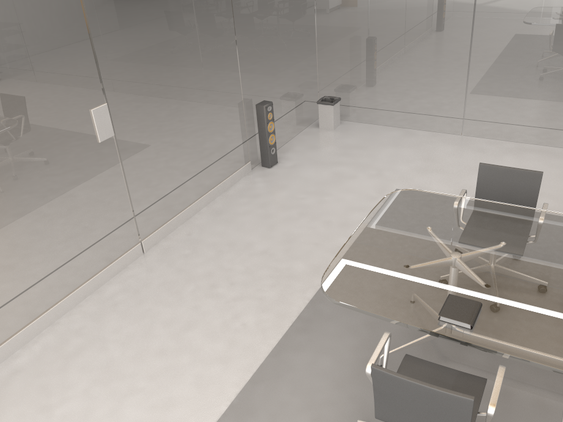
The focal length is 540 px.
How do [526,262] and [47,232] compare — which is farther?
[47,232]

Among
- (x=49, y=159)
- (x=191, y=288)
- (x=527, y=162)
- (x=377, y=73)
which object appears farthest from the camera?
(x=377, y=73)

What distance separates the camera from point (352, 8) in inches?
246

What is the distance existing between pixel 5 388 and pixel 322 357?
6.48ft

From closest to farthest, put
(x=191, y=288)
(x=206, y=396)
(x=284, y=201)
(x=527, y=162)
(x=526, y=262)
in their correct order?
(x=526, y=262) < (x=206, y=396) < (x=191, y=288) < (x=284, y=201) < (x=527, y=162)

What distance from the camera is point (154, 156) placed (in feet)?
14.8

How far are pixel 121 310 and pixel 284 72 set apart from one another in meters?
3.36

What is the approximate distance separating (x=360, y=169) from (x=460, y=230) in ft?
8.33

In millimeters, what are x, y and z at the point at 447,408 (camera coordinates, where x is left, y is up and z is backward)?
(-667, -795, -2175)

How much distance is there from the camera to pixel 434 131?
254 inches

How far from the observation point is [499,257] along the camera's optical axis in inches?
117

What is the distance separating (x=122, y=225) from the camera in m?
4.33

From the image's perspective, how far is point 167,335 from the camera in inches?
146

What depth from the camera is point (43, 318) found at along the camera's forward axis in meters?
3.83

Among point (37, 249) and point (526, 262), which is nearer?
point (526, 262)

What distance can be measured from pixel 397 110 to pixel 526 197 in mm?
3042

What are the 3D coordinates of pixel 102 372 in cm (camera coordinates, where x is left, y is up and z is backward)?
(113, -102, -345)

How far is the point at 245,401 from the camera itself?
316cm

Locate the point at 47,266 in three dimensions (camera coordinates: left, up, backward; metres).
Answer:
(1.61, -0.39, -3.78)

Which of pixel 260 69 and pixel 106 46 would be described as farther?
pixel 260 69

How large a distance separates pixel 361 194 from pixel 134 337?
100 inches

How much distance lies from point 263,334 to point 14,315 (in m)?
1.65

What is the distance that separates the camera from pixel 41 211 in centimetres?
365
